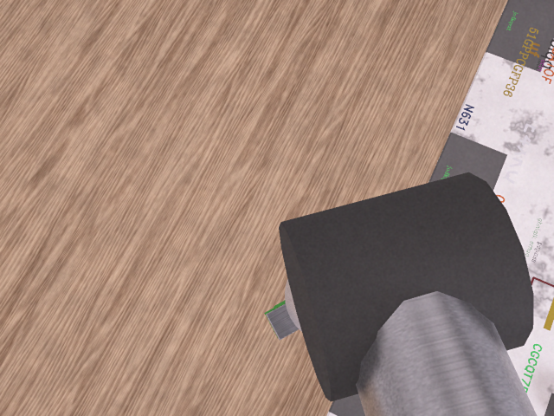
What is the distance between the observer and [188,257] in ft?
5.868

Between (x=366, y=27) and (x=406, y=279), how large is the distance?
1852 mm

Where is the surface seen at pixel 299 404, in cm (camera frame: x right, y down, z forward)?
(5.0, 44.7, 165.4)

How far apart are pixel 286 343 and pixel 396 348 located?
4.800 feet

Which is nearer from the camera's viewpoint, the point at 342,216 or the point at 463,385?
the point at 463,385

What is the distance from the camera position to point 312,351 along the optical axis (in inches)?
12.48

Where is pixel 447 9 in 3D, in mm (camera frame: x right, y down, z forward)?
(485, -561, 2057)

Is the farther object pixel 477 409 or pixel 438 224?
pixel 438 224

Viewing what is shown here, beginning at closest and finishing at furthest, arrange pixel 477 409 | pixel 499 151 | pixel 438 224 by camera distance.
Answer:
pixel 477 409 → pixel 438 224 → pixel 499 151

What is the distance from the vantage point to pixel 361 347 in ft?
0.906

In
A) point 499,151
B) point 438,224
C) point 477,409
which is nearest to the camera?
point 477,409

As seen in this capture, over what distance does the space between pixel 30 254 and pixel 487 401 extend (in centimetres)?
169.2

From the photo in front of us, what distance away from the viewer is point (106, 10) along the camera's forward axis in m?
2.069

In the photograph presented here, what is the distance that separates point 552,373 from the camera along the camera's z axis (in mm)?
773

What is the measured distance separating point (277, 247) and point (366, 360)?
4.986 ft

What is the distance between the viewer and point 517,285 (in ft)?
0.920

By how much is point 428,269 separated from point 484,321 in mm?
29

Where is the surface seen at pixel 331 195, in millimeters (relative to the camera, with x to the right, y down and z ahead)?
(138, -32, 1847)

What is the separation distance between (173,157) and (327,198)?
0.415m

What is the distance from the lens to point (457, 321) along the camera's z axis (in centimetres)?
27.0

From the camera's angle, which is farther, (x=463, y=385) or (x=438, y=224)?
(x=438, y=224)

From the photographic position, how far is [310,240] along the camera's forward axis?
0.287 meters

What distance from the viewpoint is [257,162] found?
188.4 cm
